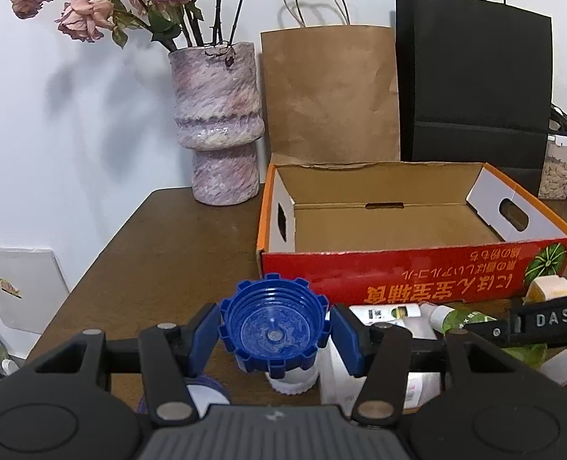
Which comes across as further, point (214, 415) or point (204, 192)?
point (204, 192)

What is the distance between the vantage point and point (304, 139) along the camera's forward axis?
0.525 meters

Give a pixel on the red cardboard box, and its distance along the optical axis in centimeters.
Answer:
(416, 283), 28.7 centimeters

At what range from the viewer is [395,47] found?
0.474 meters

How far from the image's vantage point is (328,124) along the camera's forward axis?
50.3 centimetres

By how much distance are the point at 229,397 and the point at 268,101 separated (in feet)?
1.442

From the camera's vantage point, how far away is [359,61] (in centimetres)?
46.1

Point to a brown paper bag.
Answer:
(328, 89)

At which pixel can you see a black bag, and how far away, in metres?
[476,79], 0.417 metres

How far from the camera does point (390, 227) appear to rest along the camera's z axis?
1.472ft

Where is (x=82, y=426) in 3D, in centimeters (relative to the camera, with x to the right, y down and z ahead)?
(-3.7, 3.6, 4.8)

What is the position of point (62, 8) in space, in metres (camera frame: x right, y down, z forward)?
(-0.430, -0.433, 0.463)

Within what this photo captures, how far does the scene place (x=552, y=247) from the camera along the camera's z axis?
26.9 cm

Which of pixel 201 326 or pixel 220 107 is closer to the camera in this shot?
pixel 201 326

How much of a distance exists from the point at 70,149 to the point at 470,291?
0.741 m

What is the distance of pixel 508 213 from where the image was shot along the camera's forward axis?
399 millimetres

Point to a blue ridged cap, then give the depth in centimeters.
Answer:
(274, 329), 15.5 centimeters

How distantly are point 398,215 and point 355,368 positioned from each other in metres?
0.405

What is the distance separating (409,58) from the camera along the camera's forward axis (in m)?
0.435

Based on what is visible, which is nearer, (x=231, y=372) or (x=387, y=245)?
(x=231, y=372)

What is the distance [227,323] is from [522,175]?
553mm
